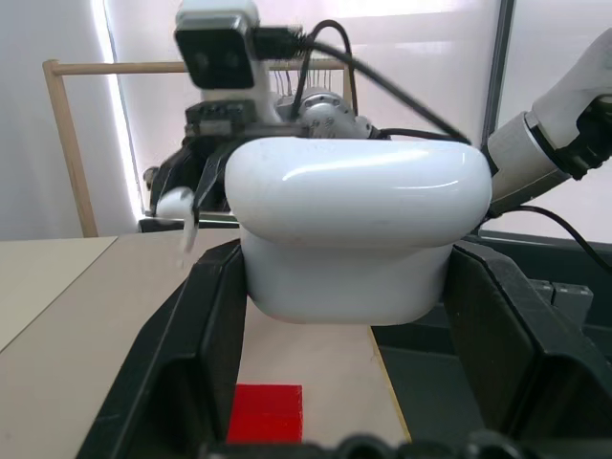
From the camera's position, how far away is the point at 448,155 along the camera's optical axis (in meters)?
0.076

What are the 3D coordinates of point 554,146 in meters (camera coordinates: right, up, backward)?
(0.193, 0.067, -0.290)

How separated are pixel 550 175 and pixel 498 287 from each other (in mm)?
285

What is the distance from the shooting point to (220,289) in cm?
7.5

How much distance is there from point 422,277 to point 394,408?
0.242 metres

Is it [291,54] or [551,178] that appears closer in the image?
[291,54]

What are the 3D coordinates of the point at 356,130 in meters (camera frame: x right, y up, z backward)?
(0.046, 0.093, -0.343)

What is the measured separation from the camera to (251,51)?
202mm

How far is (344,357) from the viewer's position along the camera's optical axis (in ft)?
1.135

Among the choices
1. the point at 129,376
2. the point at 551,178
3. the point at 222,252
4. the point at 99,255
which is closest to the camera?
the point at 129,376

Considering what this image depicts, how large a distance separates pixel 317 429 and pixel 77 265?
47.6 cm

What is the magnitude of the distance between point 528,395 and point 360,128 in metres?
0.312

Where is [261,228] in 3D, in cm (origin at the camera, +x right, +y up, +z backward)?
(-0.9, 0.1, -7.7)

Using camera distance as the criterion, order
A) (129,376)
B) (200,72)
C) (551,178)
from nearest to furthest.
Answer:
(129,376), (200,72), (551,178)

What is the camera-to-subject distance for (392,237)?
0.249ft

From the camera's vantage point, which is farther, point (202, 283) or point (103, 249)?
point (103, 249)

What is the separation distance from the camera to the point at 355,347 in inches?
14.02

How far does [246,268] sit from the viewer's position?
0.095 meters

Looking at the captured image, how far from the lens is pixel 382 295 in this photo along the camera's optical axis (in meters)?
0.091

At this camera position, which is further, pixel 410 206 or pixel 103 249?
pixel 103 249

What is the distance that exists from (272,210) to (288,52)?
0.545 ft

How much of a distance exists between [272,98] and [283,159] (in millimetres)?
186

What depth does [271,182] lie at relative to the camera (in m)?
0.074
